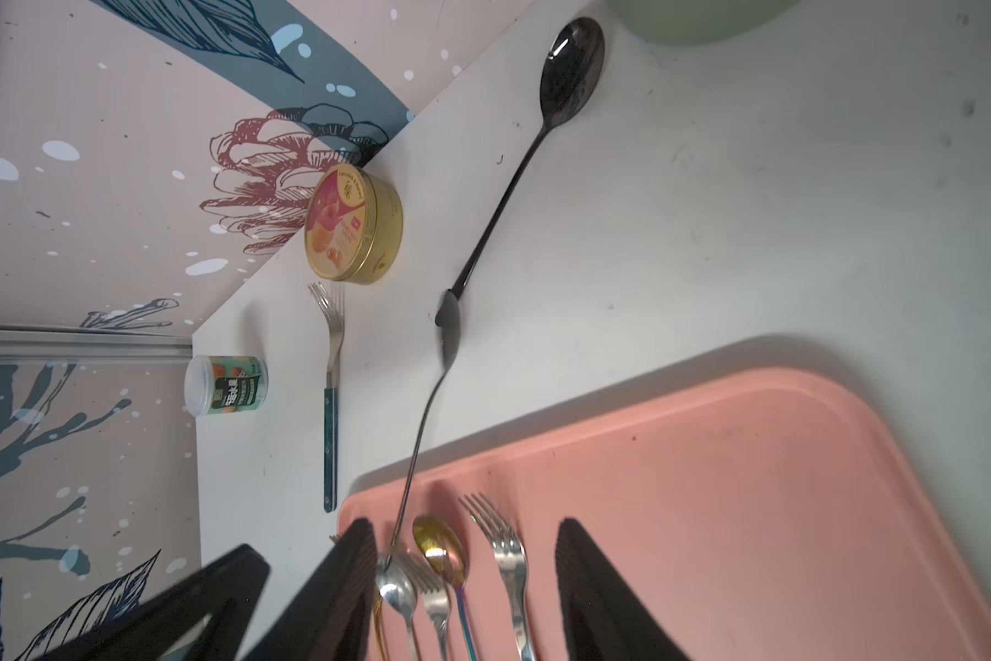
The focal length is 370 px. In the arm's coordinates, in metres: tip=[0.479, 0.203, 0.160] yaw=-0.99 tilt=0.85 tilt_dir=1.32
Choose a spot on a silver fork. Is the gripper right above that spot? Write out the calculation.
Silver fork: pixel (504, 540)
Spot straight below the gripper: (623, 451)
Error right in the image ≈ -0.081 m
Error up in the image ≈ -0.064 m
Image right, in the arm's axes = (cos(yaw), sin(yaw)) = (cos(-0.99), sin(-0.99)) = (0.549, -0.836)
Image up, in the arm's axes = (-sin(yaw), cos(yaw)) = (0.836, 0.549)
Move = error right × image right + error up × image up = -0.081 × (0.549, -0.836) + (-0.064) × (0.836, 0.549) = (-0.098, 0.033) m
Target = tip + move = (0.479, 0.203) + (-0.098, 0.033) = (0.381, 0.236) m
Length of the move = √((-0.098)² + 0.033²) = 0.103 m
Lined up (within 0.02 m)? 0.103 ≥ 0.02, so no
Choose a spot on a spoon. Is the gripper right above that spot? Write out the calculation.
Spoon: pixel (438, 542)
Spot straight below the gripper: (623, 451)
Error right in the image ≈ -0.122 m
Error up in the image ≈ -0.069 m
Image right, in the arm's axes = (cos(yaw), sin(yaw)) = (cos(-0.99), sin(-0.99)) = (0.549, -0.836)
Image up, in the arm's axes = (-sin(yaw), cos(yaw)) = (0.836, 0.549)
Move = error right × image right + error up × image up = -0.122 × (0.549, -0.836) + (-0.069) × (0.836, 0.549) = (-0.125, 0.064) m
Target = tip + move = (0.479, 0.203) + (-0.125, 0.064) = (0.354, 0.267) m
Length of the move = √((-0.125)² + 0.064²) = 0.140 m
Lined up (within 0.02 m)? 0.140 ≥ 0.02, so no
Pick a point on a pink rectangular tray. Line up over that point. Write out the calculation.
Pink rectangular tray: pixel (743, 489)
Spot straight below the gripper: (623, 451)
Error right in the image ≈ 0.054 m
Error up in the image ≈ -0.011 m
Image right, in the arm's axes = (cos(yaw), sin(yaw)) = (cos(-0.99), sin(-0.99)) = (0.549, -0.836)
Image up, in the arm's axes = (-sin(yaw), cos(yaw)) = (0.836, 0.549)
Move = error right × image right + error up × image up = 0.054 × (0.549, -0.836) + (-0.011) × (0.836, 0.549) = (0.020, -0.051) m
Target = tip + move = (0.479, 0.203) + (0.020, -0.051) = (0.499, 0.152) m
Length of the move = √(0.020² + (-0.051)²) = 0.055 m
Lined up to begin with (within 0.02 m)? 0.055 ≥ 0.02, so no
